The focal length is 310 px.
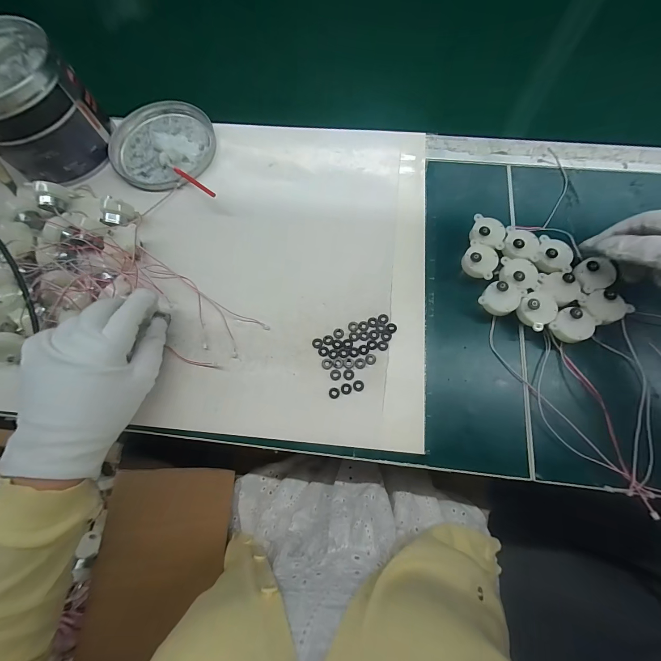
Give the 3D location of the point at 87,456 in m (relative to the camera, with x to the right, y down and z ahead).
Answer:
(-0.183, 0.095, 0.233)

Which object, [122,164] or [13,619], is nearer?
[13,619]

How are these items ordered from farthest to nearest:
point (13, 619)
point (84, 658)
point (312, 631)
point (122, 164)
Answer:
1. point (122, 164)
2. point (84, 658)
3. point (13, 619)
4. point (312, 631)

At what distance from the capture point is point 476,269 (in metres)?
0.307

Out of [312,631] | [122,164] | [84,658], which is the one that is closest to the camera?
[312,631]

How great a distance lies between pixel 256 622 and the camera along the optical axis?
210mm

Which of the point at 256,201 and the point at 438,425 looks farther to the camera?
the point at 256,201

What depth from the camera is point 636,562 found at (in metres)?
0.717

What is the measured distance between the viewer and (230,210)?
364 mm

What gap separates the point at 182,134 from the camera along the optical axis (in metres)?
0.399

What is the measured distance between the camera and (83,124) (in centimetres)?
35.6

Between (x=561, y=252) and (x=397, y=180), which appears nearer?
(x=561, y=252)

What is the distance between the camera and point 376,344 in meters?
0.310

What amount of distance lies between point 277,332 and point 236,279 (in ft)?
0.262

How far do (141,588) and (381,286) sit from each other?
405 millimetres

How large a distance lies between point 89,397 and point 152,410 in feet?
0.170

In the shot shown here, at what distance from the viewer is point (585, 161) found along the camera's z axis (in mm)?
368

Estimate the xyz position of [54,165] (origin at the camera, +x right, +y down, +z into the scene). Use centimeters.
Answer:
(-32.5, -19.4, 36.2)

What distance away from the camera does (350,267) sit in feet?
1.124

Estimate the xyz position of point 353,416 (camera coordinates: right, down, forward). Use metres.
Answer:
(0.021, 0.081, 0.290)

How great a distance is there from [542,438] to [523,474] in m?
0.037

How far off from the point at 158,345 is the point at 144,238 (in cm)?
13.9

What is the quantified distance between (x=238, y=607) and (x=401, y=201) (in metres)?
0.406
